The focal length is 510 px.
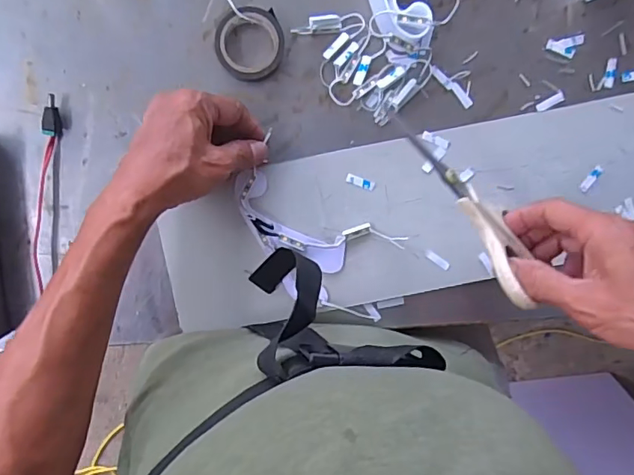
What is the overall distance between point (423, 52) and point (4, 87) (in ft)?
1.174

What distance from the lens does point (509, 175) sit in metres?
0.471

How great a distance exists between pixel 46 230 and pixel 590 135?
0.490 metres

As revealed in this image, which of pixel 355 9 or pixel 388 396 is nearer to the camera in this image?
pixel 388 396

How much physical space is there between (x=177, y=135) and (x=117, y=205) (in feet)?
0.209

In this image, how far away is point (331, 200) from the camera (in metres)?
0.456

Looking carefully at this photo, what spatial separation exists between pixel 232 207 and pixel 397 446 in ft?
0.836

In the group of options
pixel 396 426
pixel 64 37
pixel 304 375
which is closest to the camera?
pixel 396 426

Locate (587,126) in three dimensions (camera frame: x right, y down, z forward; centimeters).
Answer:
(23.9, -9.9, 47.6)

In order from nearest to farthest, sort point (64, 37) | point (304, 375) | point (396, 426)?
point (396, 426) → point (304, 375) → point (64, 37)

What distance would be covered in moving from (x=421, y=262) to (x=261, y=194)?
0.155m

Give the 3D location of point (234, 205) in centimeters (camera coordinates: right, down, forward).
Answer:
(-7.2, -2.8, 44.1)

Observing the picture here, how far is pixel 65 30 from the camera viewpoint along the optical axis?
0.416 meters

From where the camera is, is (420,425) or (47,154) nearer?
(420,425)

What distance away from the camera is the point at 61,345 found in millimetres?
298

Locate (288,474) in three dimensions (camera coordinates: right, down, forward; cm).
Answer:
(-1.4, 11.2, 24.2)

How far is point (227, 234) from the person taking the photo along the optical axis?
44.6 centimetres

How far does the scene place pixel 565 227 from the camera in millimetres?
360

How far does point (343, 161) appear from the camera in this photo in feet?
1.483

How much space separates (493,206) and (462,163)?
48 millimetres

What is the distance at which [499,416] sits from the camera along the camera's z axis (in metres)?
0.283

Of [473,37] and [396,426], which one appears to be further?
[473,37]

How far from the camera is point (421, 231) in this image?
465 mm
